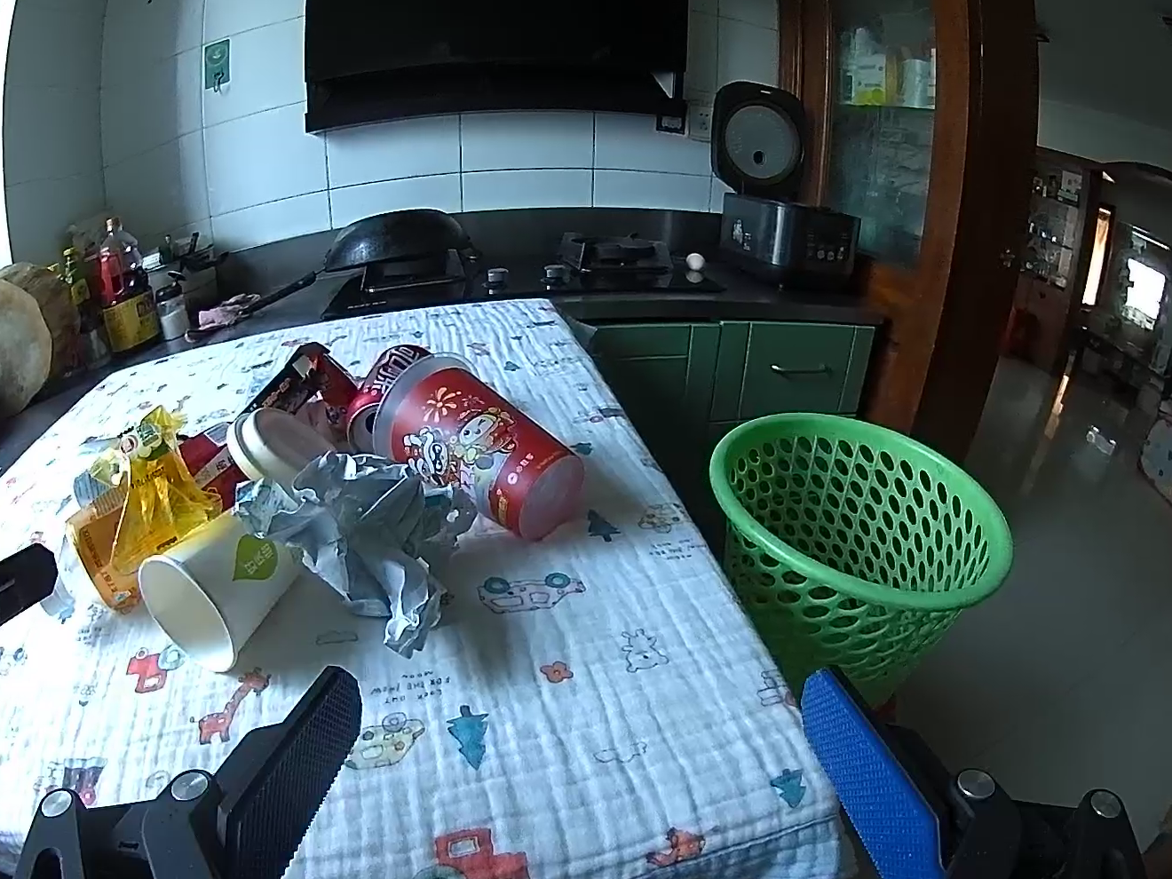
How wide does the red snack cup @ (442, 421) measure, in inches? 2.2 inches
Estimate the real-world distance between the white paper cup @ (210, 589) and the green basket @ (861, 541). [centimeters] 58.0 centimeters
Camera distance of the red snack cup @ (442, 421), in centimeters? 30.7 centimeters
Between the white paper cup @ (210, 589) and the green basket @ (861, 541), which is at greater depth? the green basket
